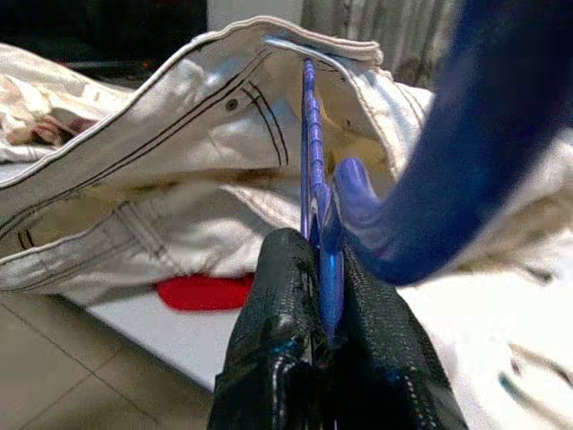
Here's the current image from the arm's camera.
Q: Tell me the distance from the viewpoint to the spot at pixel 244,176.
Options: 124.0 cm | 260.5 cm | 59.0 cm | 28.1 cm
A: 28.1 cm
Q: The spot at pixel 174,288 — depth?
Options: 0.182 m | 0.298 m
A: 0.298 m
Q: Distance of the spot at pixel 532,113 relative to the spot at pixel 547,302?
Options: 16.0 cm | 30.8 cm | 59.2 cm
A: 30.8 cm
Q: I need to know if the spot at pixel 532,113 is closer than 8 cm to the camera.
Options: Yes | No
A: Yes
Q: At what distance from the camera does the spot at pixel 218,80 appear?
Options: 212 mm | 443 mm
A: 212 mm
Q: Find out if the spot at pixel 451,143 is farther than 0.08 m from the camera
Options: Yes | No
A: No
